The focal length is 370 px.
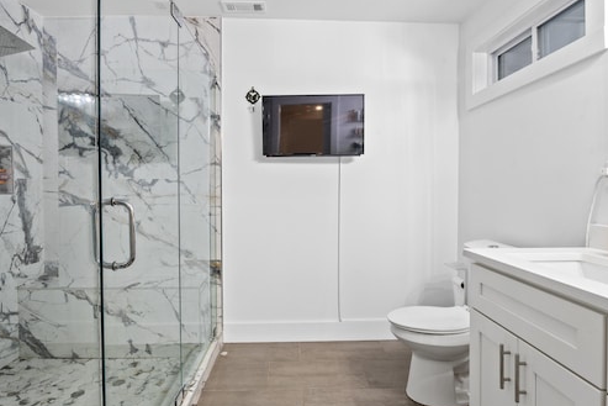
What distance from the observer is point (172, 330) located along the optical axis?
190 centimetres

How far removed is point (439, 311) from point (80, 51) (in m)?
2.21

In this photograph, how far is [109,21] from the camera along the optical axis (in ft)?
4.38

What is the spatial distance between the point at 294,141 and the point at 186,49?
94cm

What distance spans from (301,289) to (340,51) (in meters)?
1.85

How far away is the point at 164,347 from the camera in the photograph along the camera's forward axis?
180 centimetres

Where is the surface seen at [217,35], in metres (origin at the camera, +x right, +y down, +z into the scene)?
(-0.65, -1.26, 2.68)

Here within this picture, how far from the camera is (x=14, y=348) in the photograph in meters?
1.41

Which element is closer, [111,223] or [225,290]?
[111,223]

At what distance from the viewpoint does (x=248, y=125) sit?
2.76m

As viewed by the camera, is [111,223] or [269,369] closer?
[111,223]

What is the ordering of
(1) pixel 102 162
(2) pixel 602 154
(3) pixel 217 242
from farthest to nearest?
1. (3) pixel 217 242
2. (2) pixel 602 154
3. (1) pixel 102 162

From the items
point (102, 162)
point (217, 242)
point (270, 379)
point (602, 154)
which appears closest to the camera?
point (102, 162)

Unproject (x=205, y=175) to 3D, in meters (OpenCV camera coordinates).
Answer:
(-0.69, -0.19, 2.52)

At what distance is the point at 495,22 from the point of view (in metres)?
2.35

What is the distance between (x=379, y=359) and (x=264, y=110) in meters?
1.92

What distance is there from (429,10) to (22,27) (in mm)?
2456

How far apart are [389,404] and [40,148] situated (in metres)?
2.05

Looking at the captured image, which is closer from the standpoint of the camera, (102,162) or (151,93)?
(102,162)

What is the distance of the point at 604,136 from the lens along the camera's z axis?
62.0 inches

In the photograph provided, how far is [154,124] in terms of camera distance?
1731mm

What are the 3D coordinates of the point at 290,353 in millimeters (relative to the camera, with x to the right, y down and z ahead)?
(-101, 1054, 2611)

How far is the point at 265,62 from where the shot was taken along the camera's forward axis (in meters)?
2.74
